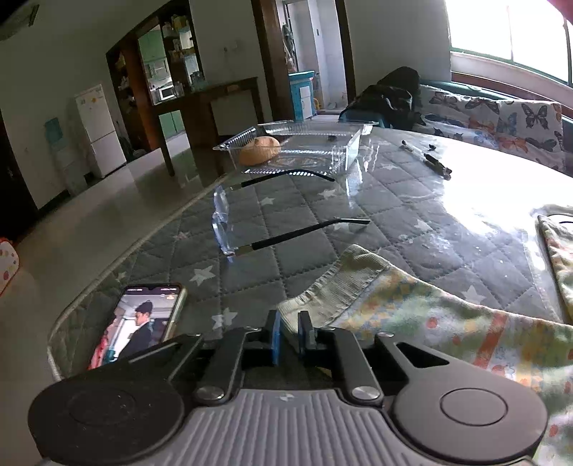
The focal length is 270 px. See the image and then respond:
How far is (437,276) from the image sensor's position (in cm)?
20.2

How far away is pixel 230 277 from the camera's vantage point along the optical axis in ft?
0.79

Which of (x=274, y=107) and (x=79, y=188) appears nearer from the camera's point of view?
(x=274, y=107)

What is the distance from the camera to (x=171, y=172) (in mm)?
2562

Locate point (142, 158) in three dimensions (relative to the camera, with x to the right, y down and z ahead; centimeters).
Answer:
(-229.4, -148.7, 356.1)

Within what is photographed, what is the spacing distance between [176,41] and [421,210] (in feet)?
11.97

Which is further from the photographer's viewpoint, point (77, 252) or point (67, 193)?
point (67, 193)

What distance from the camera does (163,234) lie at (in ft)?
1.05

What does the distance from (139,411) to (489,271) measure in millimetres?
262

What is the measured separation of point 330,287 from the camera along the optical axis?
0.686 feet

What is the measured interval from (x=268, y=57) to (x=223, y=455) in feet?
8.82

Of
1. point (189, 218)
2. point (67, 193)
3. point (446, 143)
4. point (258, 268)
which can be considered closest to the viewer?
point (258, 268)

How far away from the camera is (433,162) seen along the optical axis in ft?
1.18

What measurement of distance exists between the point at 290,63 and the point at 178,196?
108.09 inches

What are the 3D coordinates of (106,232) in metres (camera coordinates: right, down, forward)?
(-1.565, -0.176, 1.905)

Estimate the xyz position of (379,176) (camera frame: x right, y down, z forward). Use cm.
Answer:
(12.8, -10.8, 35.2)

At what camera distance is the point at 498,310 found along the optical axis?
15.1cm

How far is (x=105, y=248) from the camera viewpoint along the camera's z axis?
1720 mm

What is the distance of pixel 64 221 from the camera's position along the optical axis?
2.40m

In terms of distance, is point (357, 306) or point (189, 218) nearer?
point (357, 306)

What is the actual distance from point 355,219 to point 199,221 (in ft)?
0.63

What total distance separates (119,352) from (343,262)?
0.672 ft

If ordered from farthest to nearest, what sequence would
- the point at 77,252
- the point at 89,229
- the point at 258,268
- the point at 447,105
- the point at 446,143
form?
the point at 89,229 > the point at 77,252 > the point at 447,105 > the point at 446,143 > the point at 258,268
